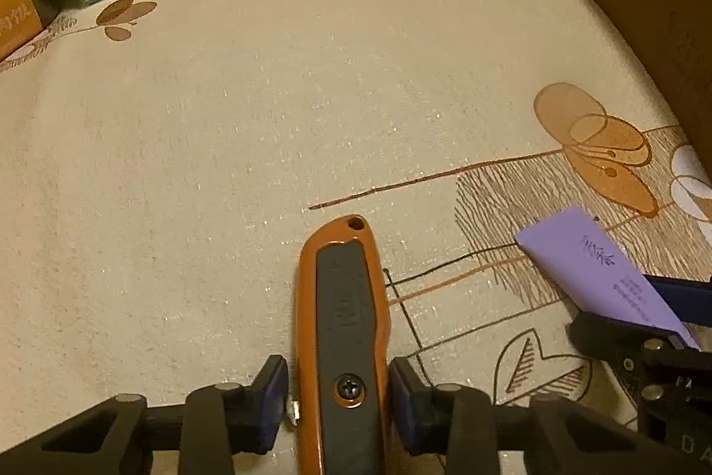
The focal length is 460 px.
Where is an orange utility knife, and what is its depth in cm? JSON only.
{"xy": [344, 314], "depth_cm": 15.3}
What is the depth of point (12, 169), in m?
0.227
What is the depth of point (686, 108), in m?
0.239
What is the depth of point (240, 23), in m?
0.295
